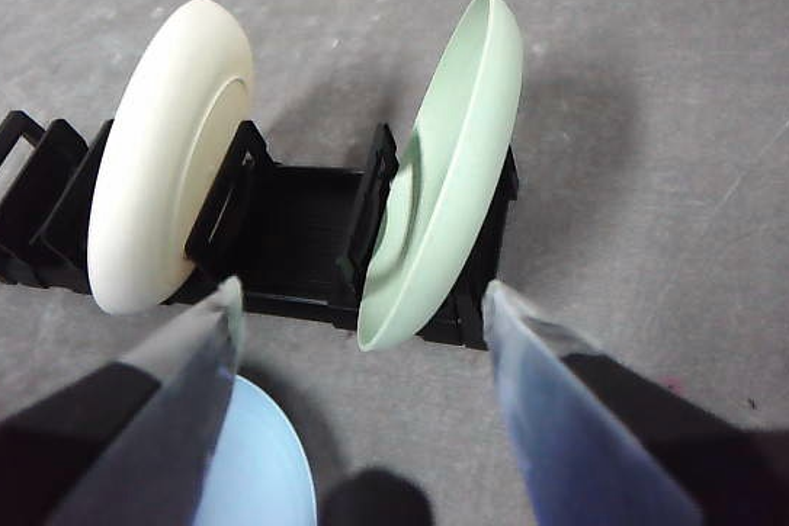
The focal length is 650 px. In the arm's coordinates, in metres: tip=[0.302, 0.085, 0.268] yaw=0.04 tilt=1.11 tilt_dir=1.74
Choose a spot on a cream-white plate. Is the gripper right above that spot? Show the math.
Cream-white plate: pixel (167, 170)
Where the gripper would land: below the image
Gap right in the image ≈ -0.129 m
Gap up in the image ≈ 0.150 m
Image right, in the arm's axes = (cos(yaw), sin(yaw)) = (cos(0.04), sin(0.04)) = (0.999, 0.040)
Image up, in the arm's axes = (-sin(yaw), cos(yaw)) = (-0.040, 0.999)
Move = gap right * image right + gap up * image up = -0.129 * (0.999, 0.040) + 0.150 * (-0.040, 0.999) = (-0.135, 0.145) m
Target = tip + move = (0.302, 0.085) + (-0.135, 0.145) = (0.167, 0.230) m
Distance to move = sqrt((-0.135)^2 + 0.145^2) = 0.198 m
Lined up (within 0.02 m)? 0.198 >= 0.02, so no
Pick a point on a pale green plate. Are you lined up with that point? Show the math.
Pale green plate: pixel (449, 170)
Where the gripper would land: below the image
Gap right in the image ≈ 0.013 m
Gap up in the image ≈ 0.101 m
Image right, in the arm's axes = (cos(yaw), sin(yaw)) = (cos(0.04), sin(0.04)) = (0.999, 0.040)
Image up, in the arm's axes = (-sin(yaw), cos(yaw)) = (-0.040, 0.999)
Move = gap right * image right + gap up * image up = 0.013 * (0.999, 0.040) + 0.101 * (-0.040, 0.999) = (0.009, 0.101) m
Target = tip + move = (0.302, 0.085) + (0.009, 0.101) = (0.311, 0.186) m
Distance to move = sqrt(0.009^2 + 0.101^2) = 0.101 m
Lined up (within 0.02 m)? 0.101 >= 0.02, so no
